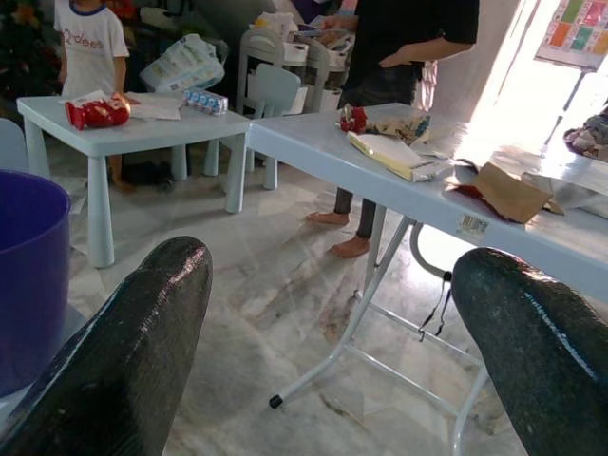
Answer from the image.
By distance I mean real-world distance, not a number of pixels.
measured distance the point at (336, 143) to the point at (592, 175):
58.7 cm
closer to camera (the point at (440, 275) vs the point at (10, 380)):
the point at (10, 380)
the point at (336, 143) camera distance:
64.4 cm
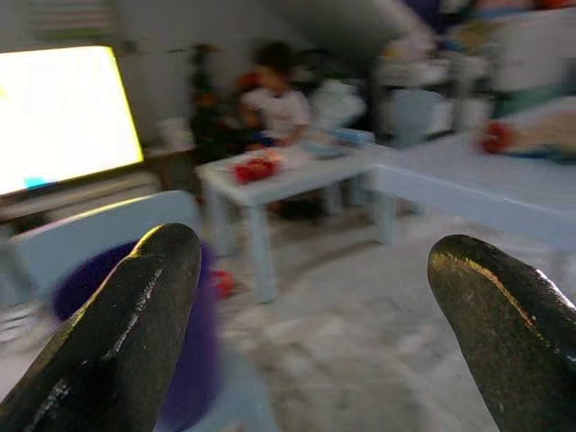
measured distance the point at (128, 260) to the point at (481, 340):
7.8 cm
closer to camera (the point at (175, 232) vs the point at (533, 355)):
the point at (533, 355)
the point at (544, 283) camera distance:
7.2 cm
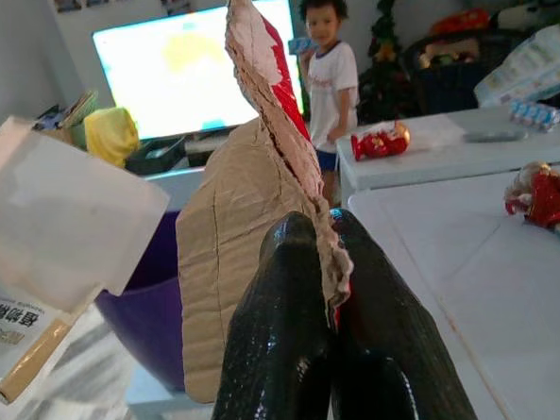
measured distance the point at (64, 313) to the point at (37, 155):
10.8 cm
closer to camera (the point at (386, 142) vs the point at (94, 167)):
the point at (94, 167)
the point at (217, 156) camera distance:
20.0 cm
